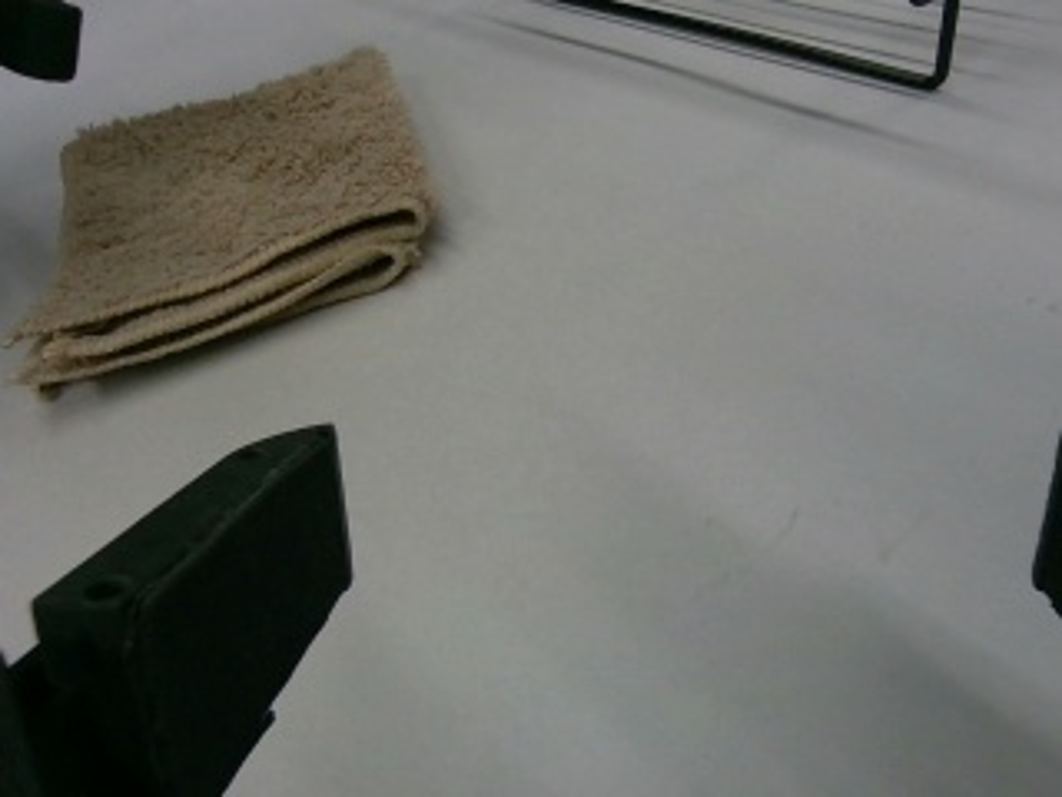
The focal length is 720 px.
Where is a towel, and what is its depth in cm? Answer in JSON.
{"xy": [250, 197], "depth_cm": 24.4}
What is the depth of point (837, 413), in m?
0.16
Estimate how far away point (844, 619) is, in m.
0.14
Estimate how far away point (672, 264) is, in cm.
20.4
